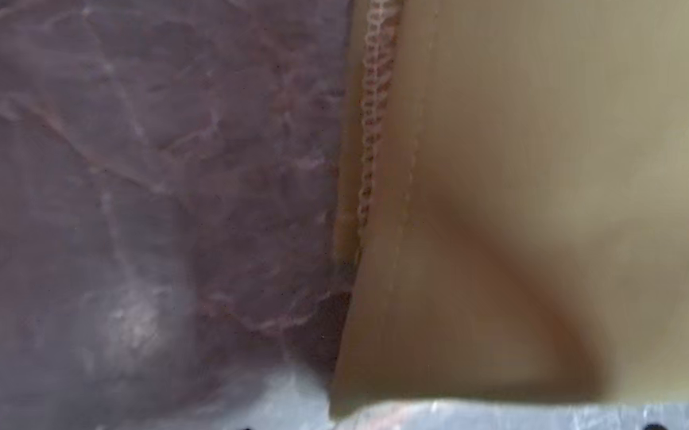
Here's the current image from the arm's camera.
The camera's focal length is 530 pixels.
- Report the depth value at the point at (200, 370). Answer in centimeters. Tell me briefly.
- From the viewpoint of this photo, the point at (200, 370) is 11.9 centimeters away.
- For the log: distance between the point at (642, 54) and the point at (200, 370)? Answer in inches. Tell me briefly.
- The point at (642, 54) and the point at (200, 370) sit about 4.2 inches from each other.
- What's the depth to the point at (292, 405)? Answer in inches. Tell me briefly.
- Relative to the camera, the point at (292, 405) sits at a depth of 4.8 inches.
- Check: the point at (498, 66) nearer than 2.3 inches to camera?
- no
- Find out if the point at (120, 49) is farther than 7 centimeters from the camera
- yes
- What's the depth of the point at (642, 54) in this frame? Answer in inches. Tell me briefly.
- The point at (642, 54) sits 3.8 inches from the camera.
